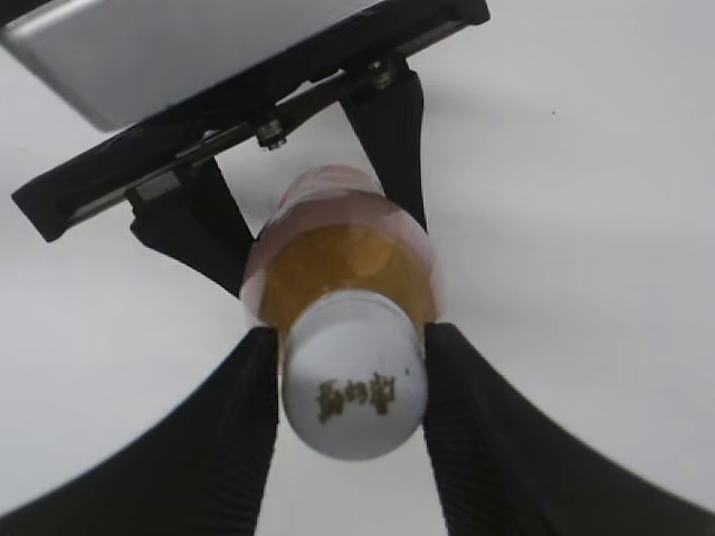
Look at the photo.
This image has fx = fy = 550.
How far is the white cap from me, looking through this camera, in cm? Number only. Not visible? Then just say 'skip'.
10.4
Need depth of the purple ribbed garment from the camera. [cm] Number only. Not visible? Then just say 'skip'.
skip
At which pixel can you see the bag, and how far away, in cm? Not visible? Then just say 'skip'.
skip
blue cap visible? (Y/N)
N
